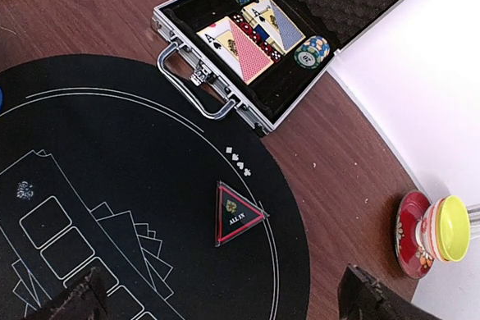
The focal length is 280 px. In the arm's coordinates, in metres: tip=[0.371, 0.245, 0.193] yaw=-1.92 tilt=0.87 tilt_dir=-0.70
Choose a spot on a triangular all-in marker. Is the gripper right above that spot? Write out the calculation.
Triangular all-in marker: pixel (238, 214)
Where the gripper would land: (156, 263)
Error right in the image ~ 0.085 m
Error up in the image ~ 0.052 m
Image right, in the arm's axes = (cos(yaw), sin(yaw)) = (cos(-1.92), sin(-1.92)) = (-0.342, -0.940)
Image up, in the arm's axes = (-sin(yaw), cos(yaw)) = (0.940, -0.342)
Move = error right * image right + error up * image up = 0.085 * (-0.342, -0.940) + 0.052 * (0.940, -0.342) = (0.020, -0.098) m
Goal = tip + move = (0.371, 0.245) + (0.020, -0.098) = (0.391, 0.147) m
Distance to move = sqrt(0.020**2 + (-0.098)**2) = 0.100 m
Lined up (within 0.02 m)? 0.100 >= 0.02, so no
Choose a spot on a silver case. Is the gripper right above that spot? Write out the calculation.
Silver case: pixel (207, 73)
Where the gripper would land: (156, 263)
Error right in the image ~ 0.039 m
Error up in the image ~ 0.203 m
Image right, in the arm's axes = (cos(yaw), sin(yaw)) = (cos(-1.92), sin(-1.92)) = (-0.342, -0.940)
Image up, in the arm's axes = (-sin(yaw), cos(yaw)) = (0.940, -0.342)
Move = error right * image right + error up * image up = 0.039 * (-0.342, -0.940) + 0.203 * (0.940, -0.342) = (0.177, -0.106) m
Goal = tip + move = (0.371, 0.245) + (0.177, -0.106) = (0.548, 0.139) m
Distance to move = sqrt(0.177**2 + (-0.106)**2) = 0.206 m
Lined up (within 0.02 m)? 0.206 >= 0.02, so no
